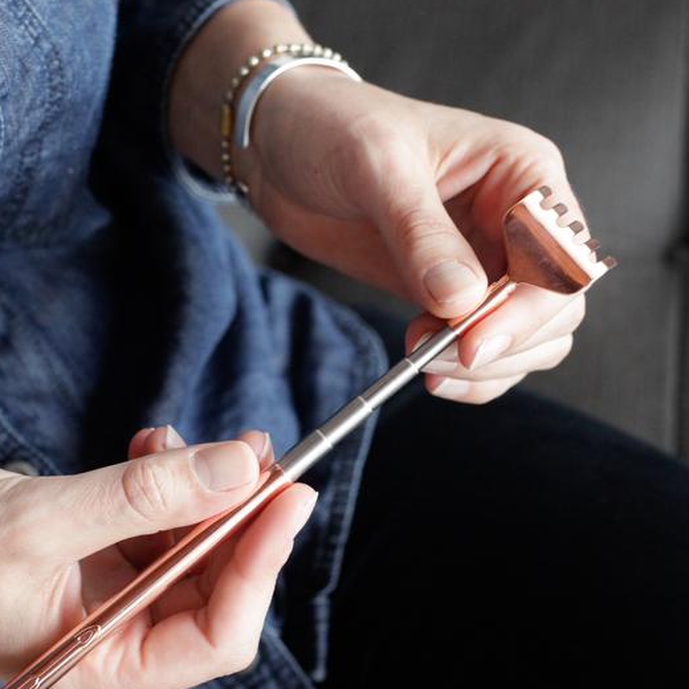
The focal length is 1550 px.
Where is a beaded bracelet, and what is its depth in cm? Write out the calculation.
Location: (256, 88)
Edge pixels: (221, 170), (306, 44)
Size in pixels = √((306 − 221)² + (170 − 44)²) = 152 px
Actual size ≈ 5.4 cm
Distance = focal length × actual size / size in pixels = 1550 × 5.4 / 152 = 55.1 cm
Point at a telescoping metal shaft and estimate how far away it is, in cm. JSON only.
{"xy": [208, 535], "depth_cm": 44.5}
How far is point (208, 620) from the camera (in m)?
0.446
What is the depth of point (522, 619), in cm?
52.6
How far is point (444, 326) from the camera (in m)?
0.490
